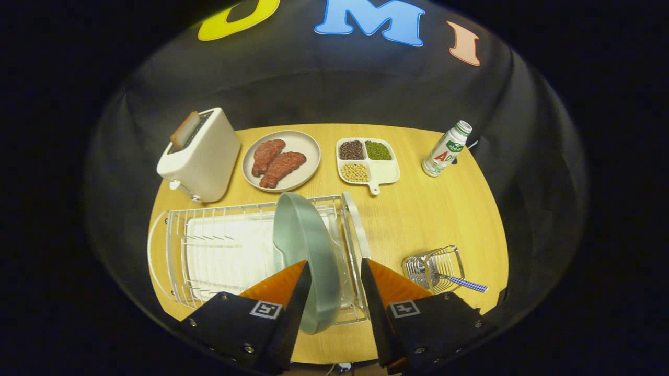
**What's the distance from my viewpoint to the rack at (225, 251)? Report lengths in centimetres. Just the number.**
28.1

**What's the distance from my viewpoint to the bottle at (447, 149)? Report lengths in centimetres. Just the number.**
32.9

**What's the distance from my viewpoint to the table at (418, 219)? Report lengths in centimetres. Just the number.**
36.0

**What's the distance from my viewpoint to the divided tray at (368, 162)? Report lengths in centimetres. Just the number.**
41.0

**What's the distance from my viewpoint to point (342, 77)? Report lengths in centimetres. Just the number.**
41.1

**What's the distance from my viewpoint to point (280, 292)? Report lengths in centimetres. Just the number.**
8.4

